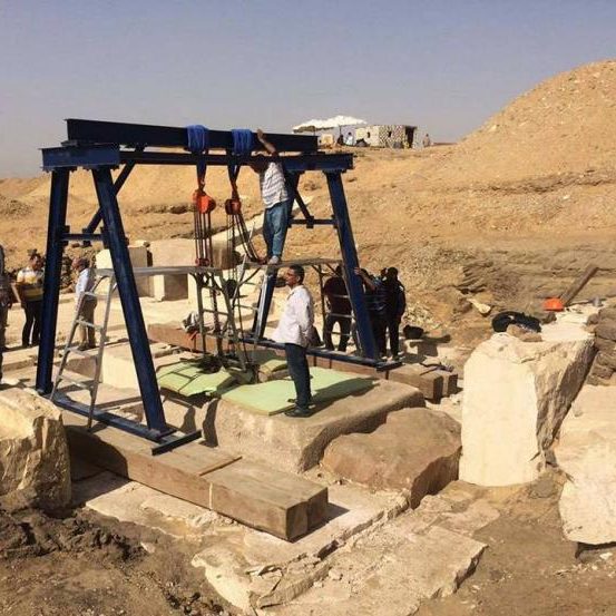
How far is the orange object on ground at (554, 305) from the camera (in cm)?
1033.6
